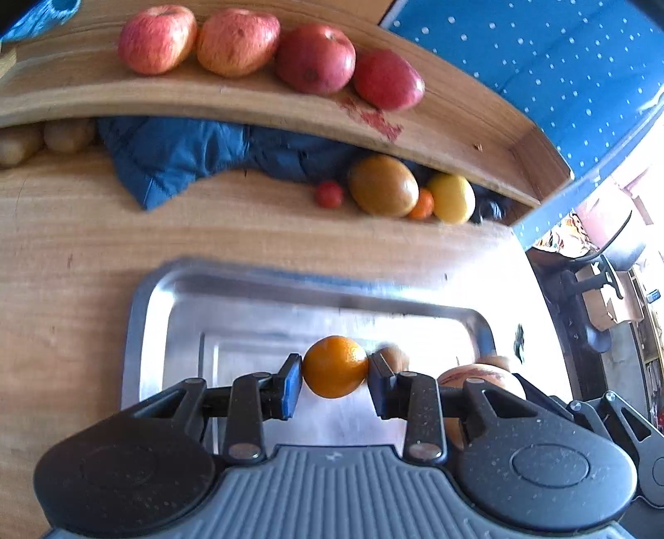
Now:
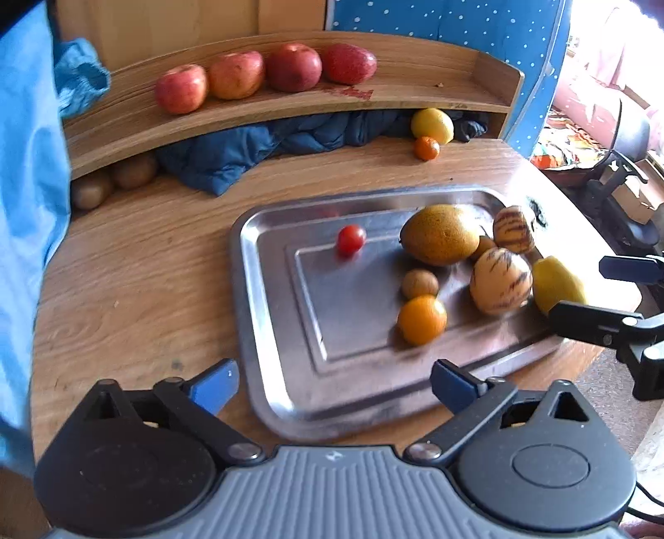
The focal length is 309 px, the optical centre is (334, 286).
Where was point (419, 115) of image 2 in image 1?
[442, 179]
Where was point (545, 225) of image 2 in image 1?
[522, 360]
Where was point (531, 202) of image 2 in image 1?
[519, 328]
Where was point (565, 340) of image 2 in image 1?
hidden
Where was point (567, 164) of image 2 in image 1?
[551, 246]
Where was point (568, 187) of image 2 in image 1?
[540, 265]
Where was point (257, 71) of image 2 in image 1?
[263, 47]
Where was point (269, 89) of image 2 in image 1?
[271, 77]
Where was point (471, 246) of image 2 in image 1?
hidden
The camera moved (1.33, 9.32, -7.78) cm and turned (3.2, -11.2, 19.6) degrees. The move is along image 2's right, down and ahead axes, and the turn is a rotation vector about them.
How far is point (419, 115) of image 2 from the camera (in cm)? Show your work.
Match in image 1: (442, 179)
Lens distortion: too large to triangulate
Estimated depth ≈ 35.7 cm
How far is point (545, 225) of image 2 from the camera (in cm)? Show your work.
Match in image 1: (522, 360)
Lens distortion: too large to triangulate
Estimated depth ≈ 32.2 cm
